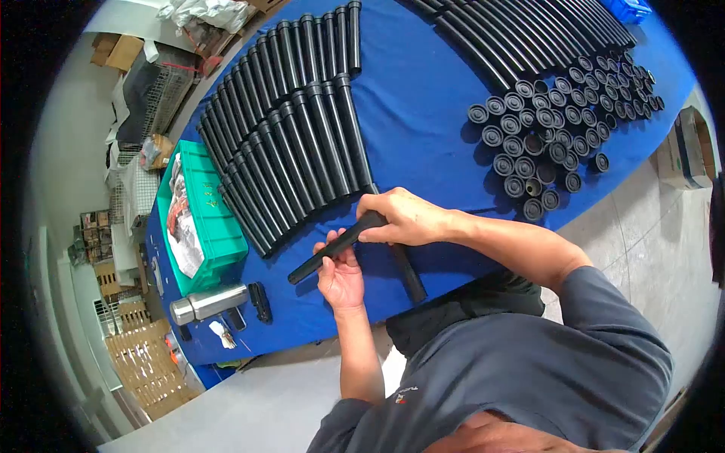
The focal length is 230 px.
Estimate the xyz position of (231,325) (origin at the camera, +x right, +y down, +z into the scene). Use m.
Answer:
(-0.484, 0.320, 0.615)

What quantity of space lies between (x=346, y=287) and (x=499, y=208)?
302 mm

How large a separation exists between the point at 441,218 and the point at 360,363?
306mm

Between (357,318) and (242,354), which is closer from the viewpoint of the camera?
(357,318)

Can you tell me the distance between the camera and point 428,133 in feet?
1.223

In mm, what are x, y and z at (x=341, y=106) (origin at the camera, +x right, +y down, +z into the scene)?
(-67, -242, 406)

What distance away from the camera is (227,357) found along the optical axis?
2.336 ft

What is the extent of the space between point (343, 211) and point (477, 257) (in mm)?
253

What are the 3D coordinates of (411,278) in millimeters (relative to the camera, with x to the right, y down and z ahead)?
(61, 84, 393)

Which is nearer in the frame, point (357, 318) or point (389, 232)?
point (389, 232)

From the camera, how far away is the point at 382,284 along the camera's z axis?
419 millimetres

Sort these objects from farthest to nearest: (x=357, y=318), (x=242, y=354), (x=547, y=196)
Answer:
1. (x=242, y=354)
2. (x=357, y=318)
3. (x=547, y=196)

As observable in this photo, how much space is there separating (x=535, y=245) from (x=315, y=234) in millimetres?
401

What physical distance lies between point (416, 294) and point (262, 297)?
0.397 meters

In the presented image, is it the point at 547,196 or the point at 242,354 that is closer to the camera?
the point at 547,196

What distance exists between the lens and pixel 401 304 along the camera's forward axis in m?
0.423

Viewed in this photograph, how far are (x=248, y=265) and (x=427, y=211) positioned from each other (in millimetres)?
491

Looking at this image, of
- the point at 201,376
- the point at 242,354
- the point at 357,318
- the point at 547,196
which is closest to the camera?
the point at 547,196

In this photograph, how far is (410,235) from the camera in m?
0.311

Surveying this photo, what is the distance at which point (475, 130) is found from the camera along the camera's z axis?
0.346 m

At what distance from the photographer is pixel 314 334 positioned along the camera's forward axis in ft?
1.702

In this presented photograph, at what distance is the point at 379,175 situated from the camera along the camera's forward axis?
40.3 cm

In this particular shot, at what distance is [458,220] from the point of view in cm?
29.7
